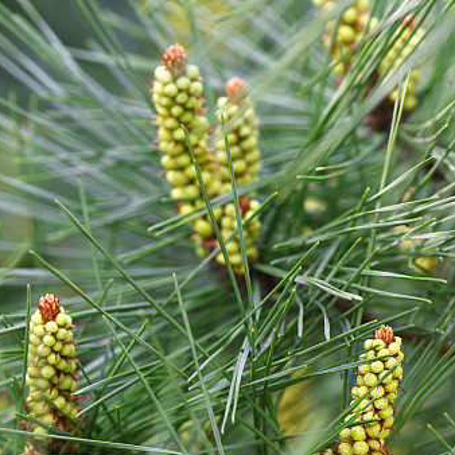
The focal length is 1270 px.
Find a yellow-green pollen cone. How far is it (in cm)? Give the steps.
Pixel: (242, 175)
Opposite edges: (233, 271), (240, 80)
Span in the image = √((240 - 233)² + (271 - 80)²) = 191 px
Physical span ≈ 5.3 cm
Distance from the camera = focal length · physical span / span in the image = 1270 · 5.3 / 191 = 35.2 cm
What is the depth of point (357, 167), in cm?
37.2
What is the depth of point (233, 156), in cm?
35.4
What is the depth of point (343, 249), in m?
0.344
